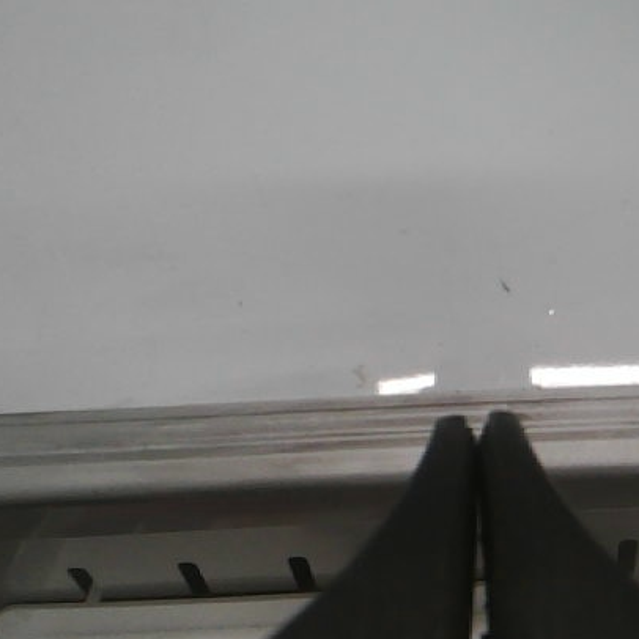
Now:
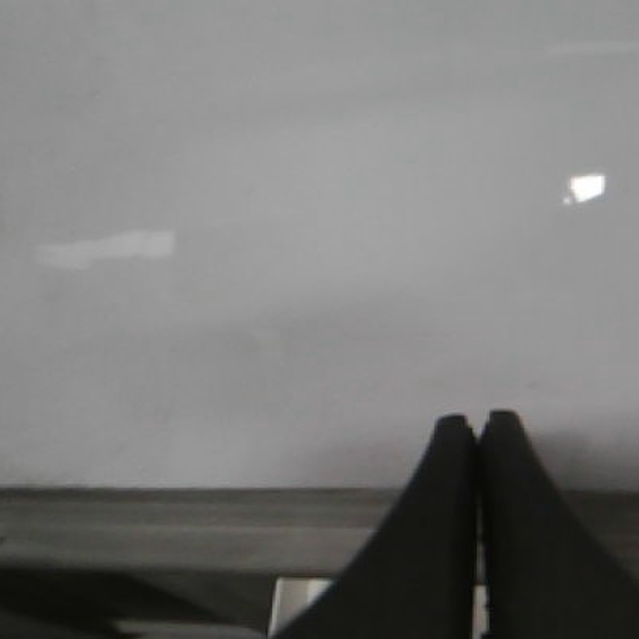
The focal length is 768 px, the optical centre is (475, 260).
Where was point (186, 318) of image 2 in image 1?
out of view
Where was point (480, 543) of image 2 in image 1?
on the gripper
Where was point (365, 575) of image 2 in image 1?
on the gripper
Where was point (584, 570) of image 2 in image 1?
on the gripper
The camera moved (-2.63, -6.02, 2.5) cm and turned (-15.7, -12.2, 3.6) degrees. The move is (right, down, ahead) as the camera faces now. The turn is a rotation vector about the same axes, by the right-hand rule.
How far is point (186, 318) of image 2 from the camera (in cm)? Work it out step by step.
Match in image 1: out of view, so can't triangulate
Estimated depth ~ 18.3 cm
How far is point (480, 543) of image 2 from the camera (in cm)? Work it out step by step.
Match in image 1: it moves with the camera, so can't triangulate
Estimated depth ~ 9.2 cm
